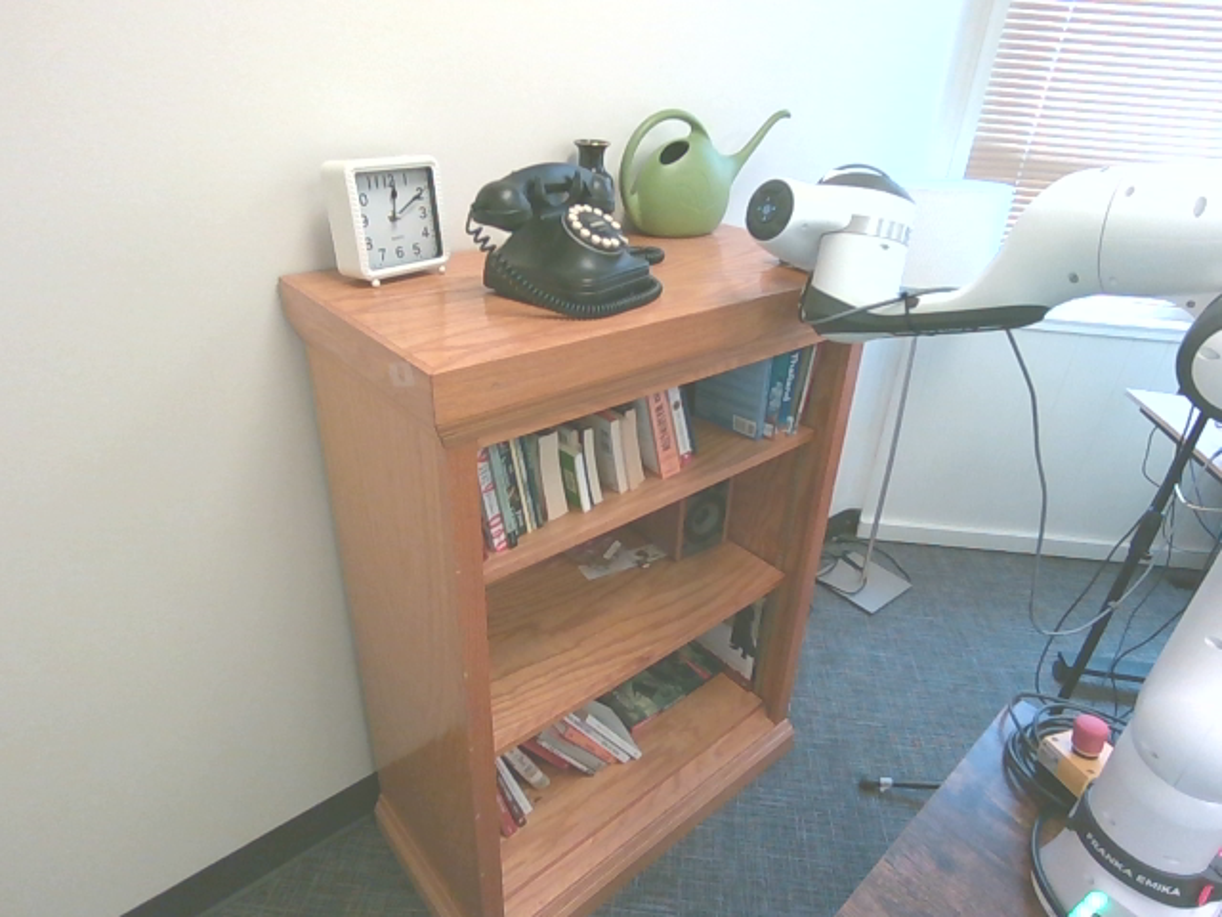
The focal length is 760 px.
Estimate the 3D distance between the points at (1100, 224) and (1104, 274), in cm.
4.8
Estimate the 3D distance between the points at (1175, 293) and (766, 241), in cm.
38.8
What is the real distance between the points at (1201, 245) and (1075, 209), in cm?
9.8
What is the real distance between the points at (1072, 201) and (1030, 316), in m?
0.106
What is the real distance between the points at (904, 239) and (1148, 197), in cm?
24.2
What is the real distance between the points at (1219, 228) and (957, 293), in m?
0.210
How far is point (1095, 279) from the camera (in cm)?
66.8
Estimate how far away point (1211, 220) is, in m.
0.592
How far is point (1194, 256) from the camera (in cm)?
60.5
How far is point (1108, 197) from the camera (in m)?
0.640
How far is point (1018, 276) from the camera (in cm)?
70.4
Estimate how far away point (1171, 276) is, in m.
0.625
